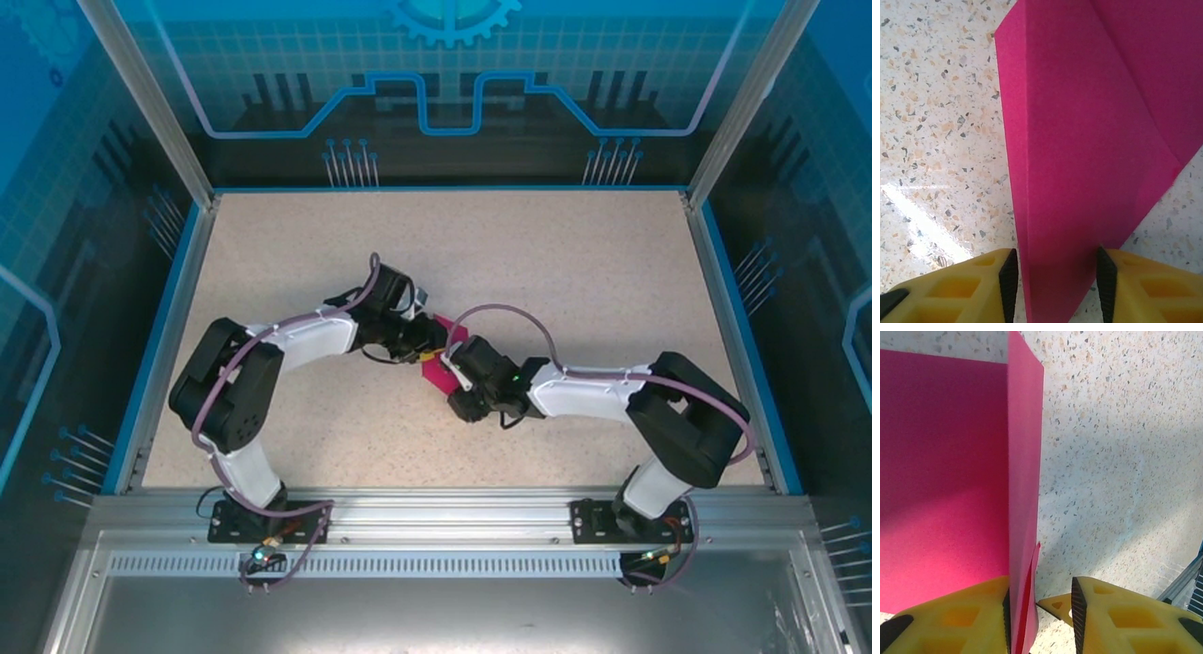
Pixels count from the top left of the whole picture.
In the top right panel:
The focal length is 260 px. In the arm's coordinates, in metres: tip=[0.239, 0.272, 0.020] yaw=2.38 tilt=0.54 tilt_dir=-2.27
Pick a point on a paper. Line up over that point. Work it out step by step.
Paper: pixel (1086, 134)
Where the gripper would land: (1058, 260)
Error right in the image ≈ 0.012 m
Error up in the image ≈ 0.046 m
Image right, in the arm's axes = (cos(yaw), sin(yaw)) = (cos(2.38), sin(2.38)) = (-0.724, 0.690)
Image up, in the arm's axes = (-sin(yaw), cos(yaw)) = (-0.690, -0.724)
Move = error right × image right + error up × image up = 0.012 × (-0.724, 0.690) + 0.046 × (-0.690, -0.724) = (-0.040, -0.025) m
New position = tip + move = (0.239, 0.272) + (-0.040, -0.025) = (0.199, 0.247) m
Distance to move = √((-0.040)² + (-0.025)²) = 0.047 m
Lined up before moving (within 0.02 m)? 0.047 ≥ 0.02, so no
